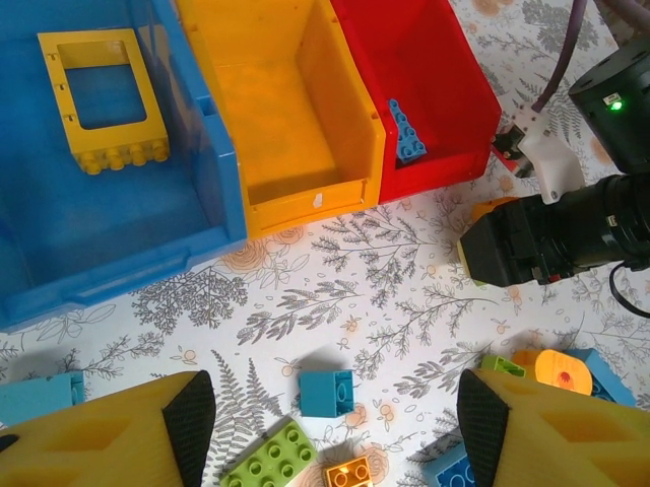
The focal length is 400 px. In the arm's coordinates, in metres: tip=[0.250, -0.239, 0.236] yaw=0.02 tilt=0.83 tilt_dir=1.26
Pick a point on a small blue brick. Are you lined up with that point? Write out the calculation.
Small blue brick: pixel (327, 392)
Going straight down, the gripper lands at: (237, 379)
Error right in the picture ~ 0.061 m
Error up in the picture ~ -0.009 m
Picture right, in the arm's axes = (cos(yaw), sin(yaw)) = (cos(0.02), sin(0.02)) = (1.000, 0.020)
Picture up, in the arm's axes = (-sin(yaw), cos(yaw)) = (-0.020, 1.000)
Move = error right * picture right + error up * picture up = 0.061 * (1.000, 0.020) + (-0.009) * (-0.020, 1.000) = (0.061, -0.008) m
Goal = tip + move = (0.250, -0.239) + (0.061, -0.008) = (0.311, -0.247) m
Length of the move = sqrt(0.061**2 + (-0.008)**2) = 0.062 m
Lined up (within 0.02 m)? 0.062 >= 0.02, so no
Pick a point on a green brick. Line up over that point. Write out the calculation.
Green brick: pixel (272, 459)
Going straight down, the gripper lands at: (237, 379)
Error right in the picture ~ 0.026 m
Error up in the picture ~ -0.053 m
Picture right, in the arm's axes = (cos(yaw), sin(yaw)) = (cos(0.02), sin(0.02)) = (1.000, 0.020)
Picture up, in the arm's axes = (-sin(yaw), cos(yaw)) = (-0.020, 1.000)
Move = error right * picture right + error up * picture up = 0.026 * (1.000, 0.020) + (-0.053) * (-0.020, 1.000) = (0.027, -0.052) m
Goal = tip + move = (0.250, -0.239) + (0.027, -0.052) = (0.277, -0.291) m
Length of the move = sqrt(0.027**2 + (-0.052)**2) = 0.059 m
Lined up to begin with (within 0.02 m)? 0.059 >= 0.02, so no
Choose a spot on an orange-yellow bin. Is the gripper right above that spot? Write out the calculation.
Orange-yellow bin: pixel (274, 112)
Going straight down, the gripper lands at: (237, 379)
Error right in the picture ~ 0.020 m
Error up in the picture ~ 0.231 m
Picture right, in the arm's axes = (cos(yaw), sin(yaw)) = (cos(0.02), sin(0.02)) = (1.000, 0.020)
Picture up, in the arm's axes = (-sin(yaw), cos(yaw)) = (-0.020, 1.000)
Move = error right * picture right + error up * picture up = 0.020 * (1.000, 0.020) + 0.231 * (-0.020, 1.000) = (0.015, 0.231) m
Goal = tip + move = (0.250, -0.239) + (0.015, 0.231) = (0.265, -0.008) m
Length of the move = sqrt(0.015**2 + 0.231**2) = 0.231 m
Lined up (within 0.02 m)? 0.231 >= 0.02, so no
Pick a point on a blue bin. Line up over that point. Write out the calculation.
Blue bin: pixel (61, 233)
Going straight down, the gripper lands at: (237, 379)
Error right in the picture ~ -0.129 m
Error up in the picture ~ 0.101 m
Picture right, in the arm's axes = (cos(yaw), sin(yaw)) = (cos(0.02), sin(0.02)) = (1.000, 0.020)
Picture up, in the arm's axes = (-sin(yaw), cos(yaw)) = (-0.020, 1.000)
Move = error right * picture right + error up * picture up = -0.129 * (1.000, 0.020) + 0.101 * (-0.020, 1.000) = (-0.131, 0.098) m
Goal = tip + move = (0.250, -0.239) + (-0.131, 0.098) = (0.119, -0.141) m
Length of the move = sqrt((-0.131)**2 + 0.098**2) = 0.164 m
Lined up to begin with (within 0.02 m)? 0.164 >= 0.02, so no
